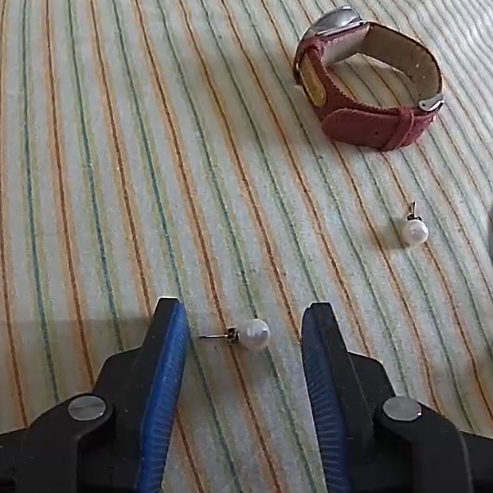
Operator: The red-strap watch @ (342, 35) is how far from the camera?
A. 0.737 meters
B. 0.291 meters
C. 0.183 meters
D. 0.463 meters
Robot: C
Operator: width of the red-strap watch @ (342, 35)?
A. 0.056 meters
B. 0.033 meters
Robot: A
